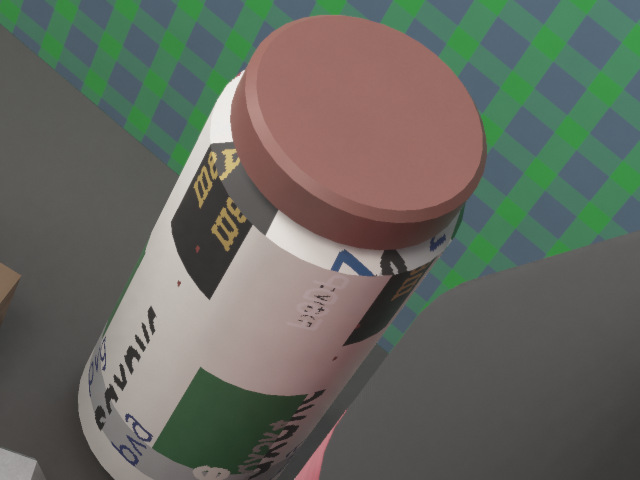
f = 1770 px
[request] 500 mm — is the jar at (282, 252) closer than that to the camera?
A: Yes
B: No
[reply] A
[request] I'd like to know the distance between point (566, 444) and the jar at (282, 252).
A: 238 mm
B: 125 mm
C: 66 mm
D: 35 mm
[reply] B
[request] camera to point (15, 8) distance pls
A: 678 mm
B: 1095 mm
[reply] B
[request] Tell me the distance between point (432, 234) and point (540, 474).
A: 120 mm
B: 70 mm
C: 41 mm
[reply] A
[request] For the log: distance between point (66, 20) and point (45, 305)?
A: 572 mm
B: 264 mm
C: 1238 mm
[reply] A
